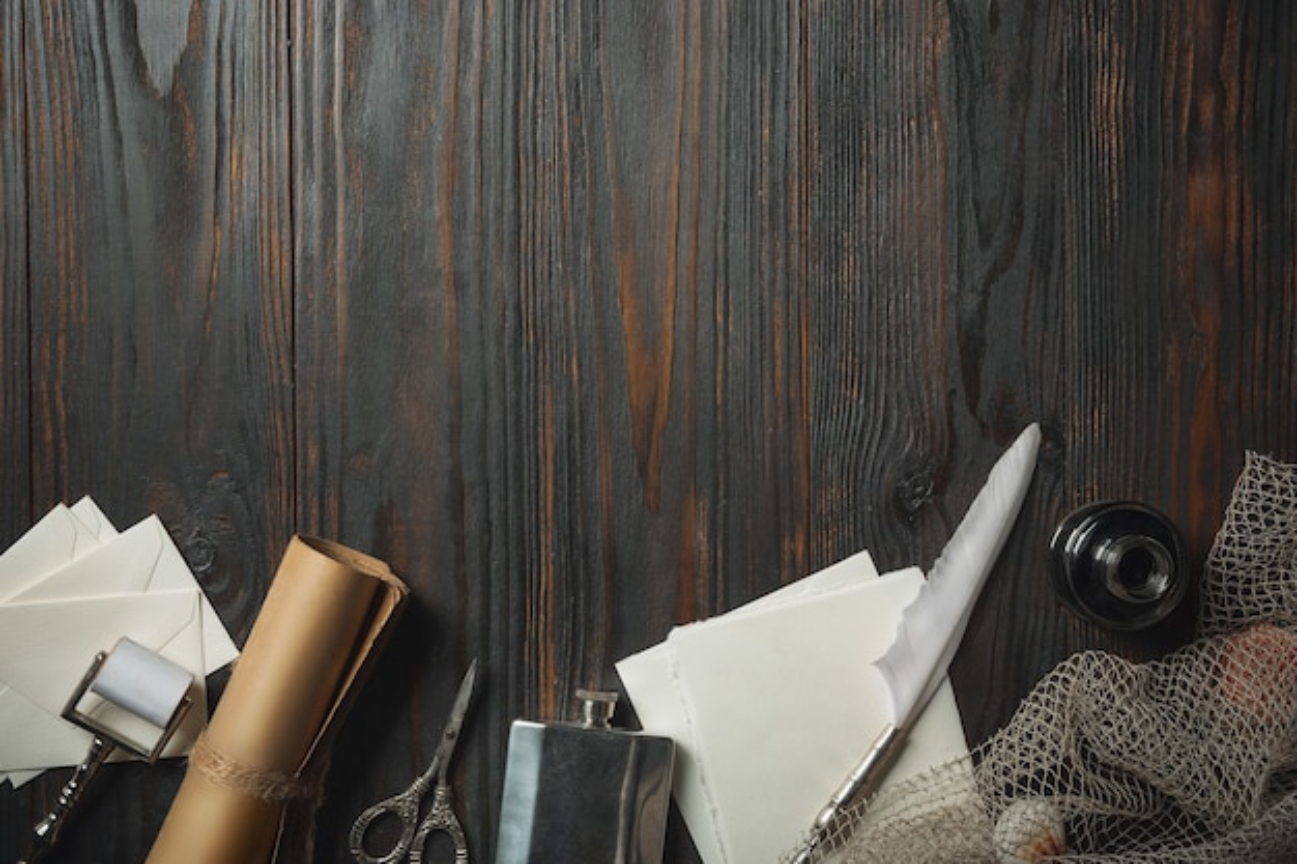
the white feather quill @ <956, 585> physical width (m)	0.027
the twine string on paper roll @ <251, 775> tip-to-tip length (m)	0.063
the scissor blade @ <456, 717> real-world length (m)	0.060
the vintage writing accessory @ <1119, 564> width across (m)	0.065
